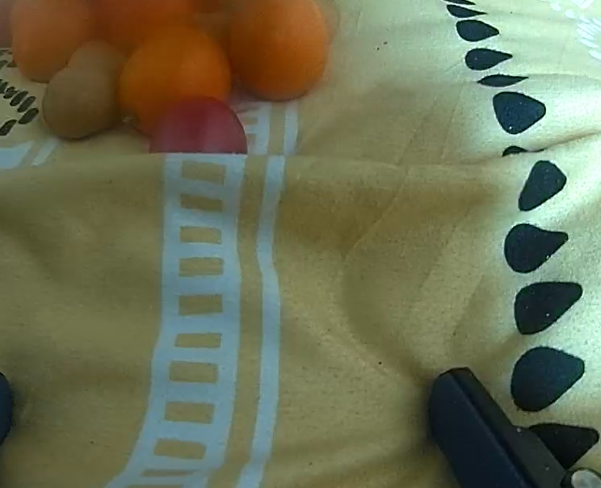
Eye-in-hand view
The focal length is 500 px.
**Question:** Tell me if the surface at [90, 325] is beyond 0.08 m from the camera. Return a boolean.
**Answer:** True

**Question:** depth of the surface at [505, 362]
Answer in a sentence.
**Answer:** The camera is 0.109 m from the surface at [505, 362].

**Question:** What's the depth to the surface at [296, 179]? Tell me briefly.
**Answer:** Maybe 0.117 m.

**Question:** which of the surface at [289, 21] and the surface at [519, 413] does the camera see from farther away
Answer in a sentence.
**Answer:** That would be the surface at [289, 21].

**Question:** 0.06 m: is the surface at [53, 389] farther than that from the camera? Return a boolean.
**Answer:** True

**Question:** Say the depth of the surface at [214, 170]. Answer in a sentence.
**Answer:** It's 0.114 m away.

